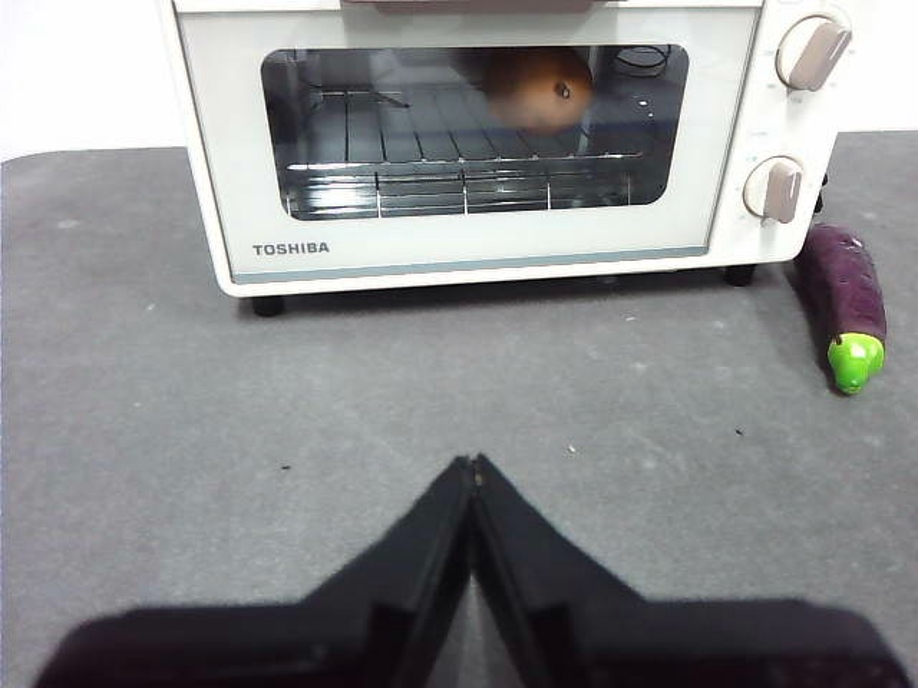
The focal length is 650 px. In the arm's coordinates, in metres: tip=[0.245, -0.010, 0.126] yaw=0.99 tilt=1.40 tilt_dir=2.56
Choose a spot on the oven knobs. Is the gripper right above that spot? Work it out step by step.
Oven knobs: pixel (776, 187)
Where the gripper would land: below the picture
Gap right in the picture ≈ 0.178 m
Gap up in the picture ≈ 0.284 m
Picture right, in the arm's axes = (cos(yaw), sin(yaw)) = (cos(0.99), sin(0.99)) = (0.549, 0.836)
Picture up, in the arm's axes = (-sin(yaw), cos(yaw)) = (-0.836, 0.549)
Move = gap right · picture right + gap up · picture up = 0.178 · (0.549, 0.836) + 0.284 · (-0.836, 0.549) = (-0.140, 0.305) m
New position = tip + move = (0.245, -0.010) + (-0.140, 0.305) = (0.105, 0.295) m
Length of the move = √((-0.140)² + 0.305²) = 0.336 m
Lined up (within 0.02 m)? 0.336 ≥ 0.02, so no
